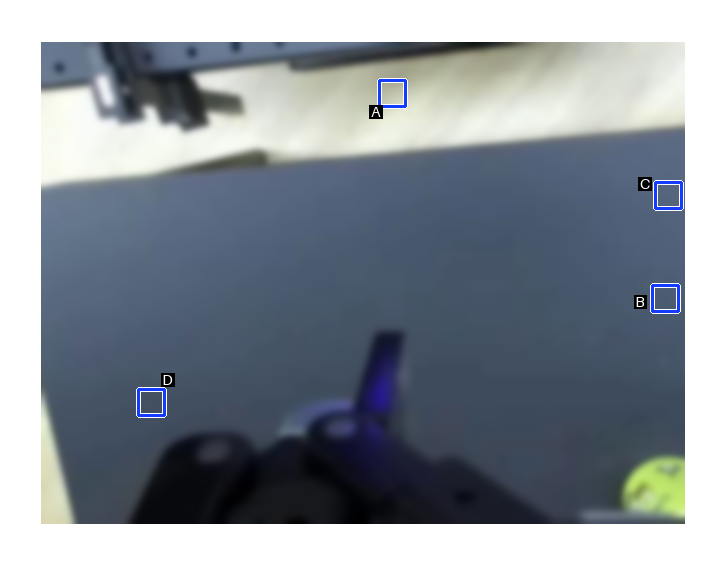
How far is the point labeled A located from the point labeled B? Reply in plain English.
Looks like 0.848 m.
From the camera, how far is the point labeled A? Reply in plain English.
Estimated at 1.355 m.
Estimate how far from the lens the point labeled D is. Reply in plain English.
Looks like 0.706 m.
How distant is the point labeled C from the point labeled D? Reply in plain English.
Approximately 0.511 m.
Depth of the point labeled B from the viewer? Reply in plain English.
Around 0.625 m.
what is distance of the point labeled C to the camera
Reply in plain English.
The depth is 0.603 m.
